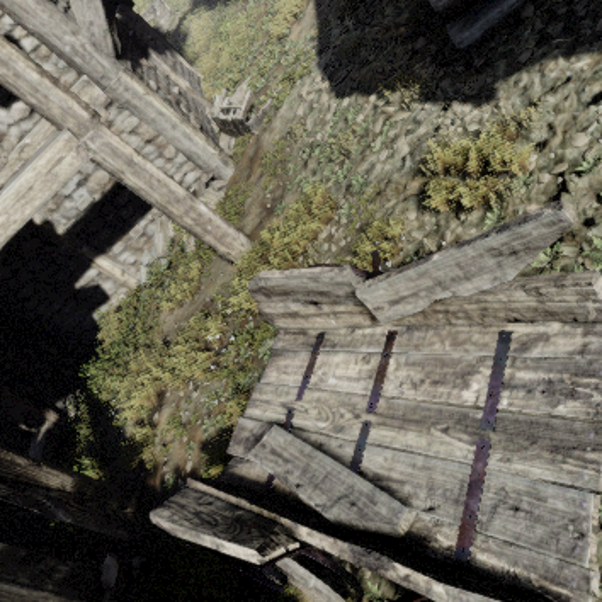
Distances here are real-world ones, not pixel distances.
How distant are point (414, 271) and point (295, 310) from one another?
160 cm

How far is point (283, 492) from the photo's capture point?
161 inches

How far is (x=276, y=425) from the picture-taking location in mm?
4364

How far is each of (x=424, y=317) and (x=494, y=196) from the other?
64.4 inches

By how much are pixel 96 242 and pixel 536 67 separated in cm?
738

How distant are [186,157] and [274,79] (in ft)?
7.48

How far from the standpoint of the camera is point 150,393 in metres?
7.60

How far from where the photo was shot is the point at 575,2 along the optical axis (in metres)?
4.97

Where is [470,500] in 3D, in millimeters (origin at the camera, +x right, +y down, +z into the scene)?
(892, 1027, 2961)

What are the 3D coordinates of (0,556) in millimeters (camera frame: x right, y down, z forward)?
(-2333, 1962, 4607)

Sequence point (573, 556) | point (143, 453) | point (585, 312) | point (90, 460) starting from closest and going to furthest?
1. point (573, 556)
2. point (585, 312)
3. point (143, 453)
4. point (90, 460)

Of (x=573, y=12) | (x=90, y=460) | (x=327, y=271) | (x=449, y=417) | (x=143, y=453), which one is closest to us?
(x=449, y=417)

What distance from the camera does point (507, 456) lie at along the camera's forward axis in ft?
9.58

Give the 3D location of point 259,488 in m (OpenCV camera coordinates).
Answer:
(-0.30, 1.39, 4.31)

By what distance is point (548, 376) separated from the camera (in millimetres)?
2920

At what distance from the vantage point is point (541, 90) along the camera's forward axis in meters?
4.85

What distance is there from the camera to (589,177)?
4153 mm

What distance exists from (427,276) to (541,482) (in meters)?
1.21

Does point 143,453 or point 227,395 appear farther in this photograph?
point 143,453

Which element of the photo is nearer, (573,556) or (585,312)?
(573,556)

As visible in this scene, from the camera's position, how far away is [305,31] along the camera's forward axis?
945cm

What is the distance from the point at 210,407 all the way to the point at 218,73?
8.58 metres

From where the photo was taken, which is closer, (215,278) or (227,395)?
(227,395)
